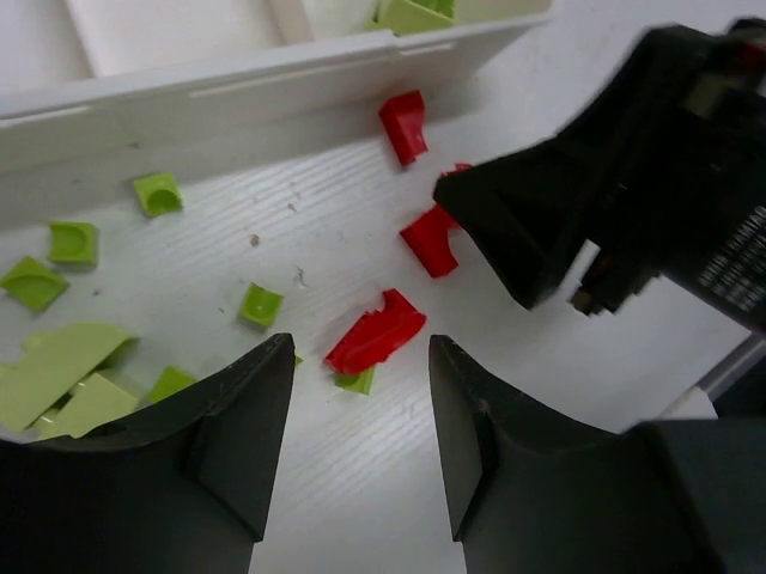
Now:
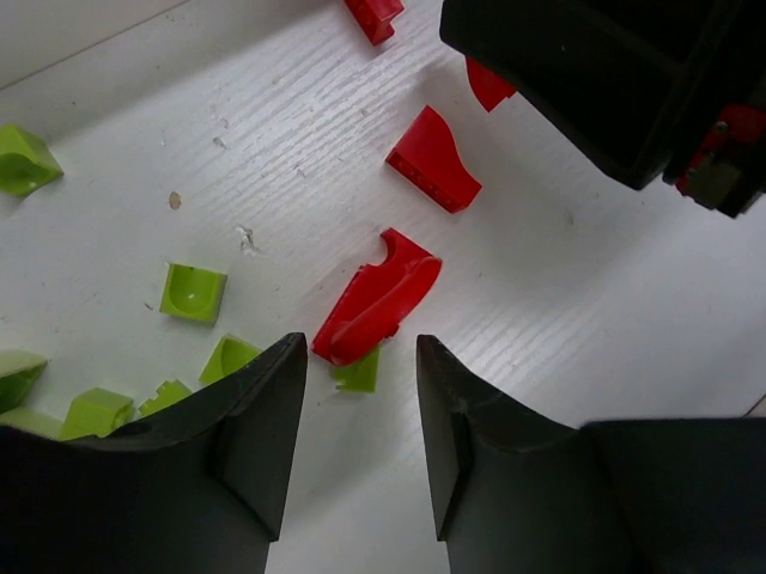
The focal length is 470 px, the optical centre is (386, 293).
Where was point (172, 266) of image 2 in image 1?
[252, 284]
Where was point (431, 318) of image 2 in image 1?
[412, 352]
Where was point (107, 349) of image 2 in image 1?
[185, 336]
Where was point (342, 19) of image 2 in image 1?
[385, 146]
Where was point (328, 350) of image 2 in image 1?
[341, 363]
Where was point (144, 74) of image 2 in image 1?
[251, 154]
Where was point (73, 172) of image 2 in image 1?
[190, 208]
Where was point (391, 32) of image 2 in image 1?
[415, 161]
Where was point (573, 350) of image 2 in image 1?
hidden
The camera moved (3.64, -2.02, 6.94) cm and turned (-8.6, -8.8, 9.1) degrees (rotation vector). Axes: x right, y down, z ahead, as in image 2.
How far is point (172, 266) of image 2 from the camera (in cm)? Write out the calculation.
In image 1: (252, 284)
Lens distortion: small
Without the rotation = (252, 284) rotated by (8.6, 8.8, -9.1) degrees = (321, 230)
Disparity in x = 321 - 172 = 149 px
Pixels from centre = 321 - 386 = -65 px
Depth = (focal length * move right - pixels from centre * move ahead) / disparity = (470 * 3.64 - (-65) * 6.94) / 149 = (1710.8 - (-451.1)) / 149 = 2161.9 / 149 = 14.5 cm
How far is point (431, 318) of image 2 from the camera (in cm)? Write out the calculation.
In image 1: (412, 352)
Lens distortion: small
Without the rotation = (412, 352) rotated by (8.6, 8.8, -9.1) degrees = (489, 271)
Disparity in x = 489 - 431 = 58 px
Pixels from centre = 489 - 386 = 103 px
Depth = (focal length * move right - pixels from centre * move ahead) / disparity = (470 * 3.64 - 103 * 6.94) / 58 = (1710.8 - 714.82) / 58 = 995.98 / 58 = 17.2 cm
